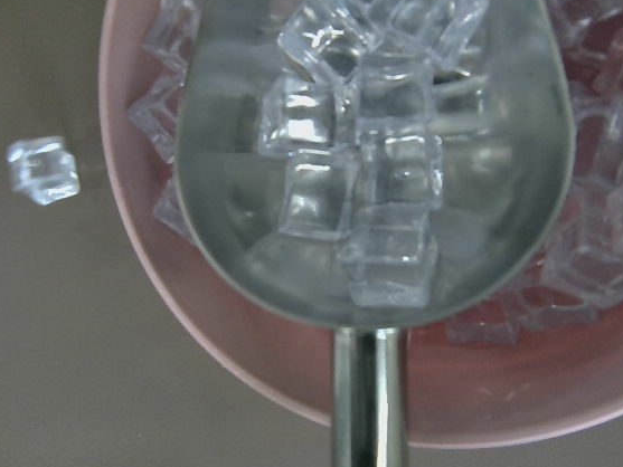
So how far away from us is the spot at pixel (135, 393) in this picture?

0.248 m

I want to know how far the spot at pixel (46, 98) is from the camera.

0.265 m

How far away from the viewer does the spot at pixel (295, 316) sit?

0.108 m

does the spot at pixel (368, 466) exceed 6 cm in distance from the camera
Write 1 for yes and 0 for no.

1

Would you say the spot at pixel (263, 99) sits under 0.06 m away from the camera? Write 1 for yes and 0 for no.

0

